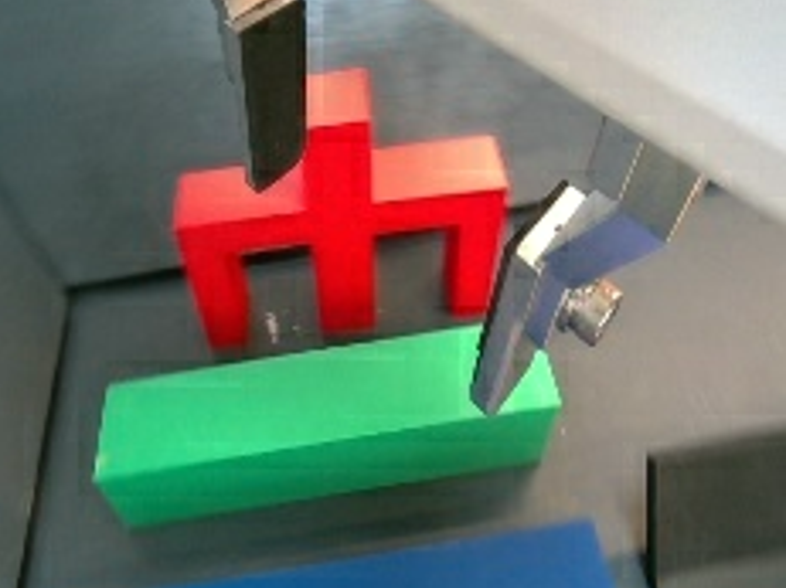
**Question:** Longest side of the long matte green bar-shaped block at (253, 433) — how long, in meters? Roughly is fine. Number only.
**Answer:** 0.20

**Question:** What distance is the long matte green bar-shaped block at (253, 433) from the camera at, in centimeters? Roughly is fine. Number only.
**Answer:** 23

